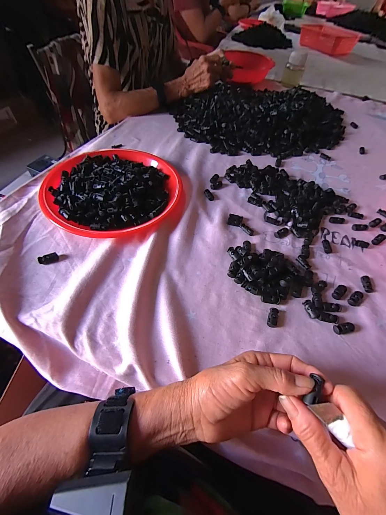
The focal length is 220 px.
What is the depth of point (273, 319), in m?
0.320
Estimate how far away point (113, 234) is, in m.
0.429
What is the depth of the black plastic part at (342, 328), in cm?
32.6
